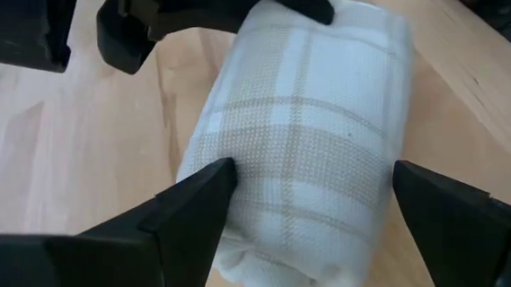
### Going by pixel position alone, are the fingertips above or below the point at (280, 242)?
The fingertips appear above the point at (280, 242) in the photo.

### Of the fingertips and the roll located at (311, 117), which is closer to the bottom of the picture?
The fingertips are closer to the bottom edge than the roll located at (311, 117).

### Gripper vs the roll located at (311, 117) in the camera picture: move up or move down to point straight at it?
Per the wrist feed, pointing the jaws at the roll located at (311, 117) needs a move up.

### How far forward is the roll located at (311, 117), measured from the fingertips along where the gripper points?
Looking down the gripper's axis, the fingertips are behind the roll located at (311, 117) by 8 mm.

